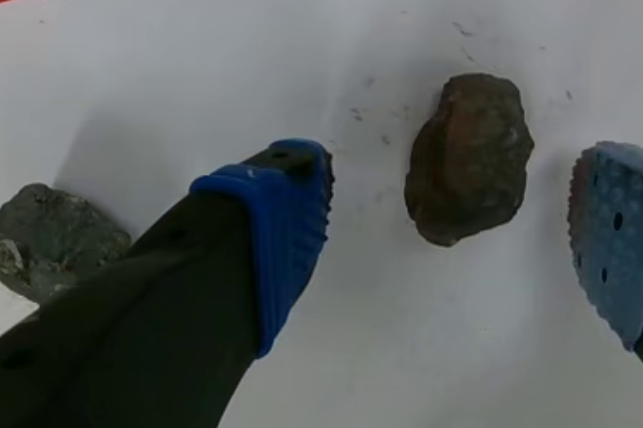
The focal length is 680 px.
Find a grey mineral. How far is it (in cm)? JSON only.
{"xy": [50, 241], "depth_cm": 11.7}
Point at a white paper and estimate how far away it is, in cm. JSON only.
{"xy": [508, 421], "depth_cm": 15.1}
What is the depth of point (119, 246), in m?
0.128
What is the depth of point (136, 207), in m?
0.133
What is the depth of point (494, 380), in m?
0.147
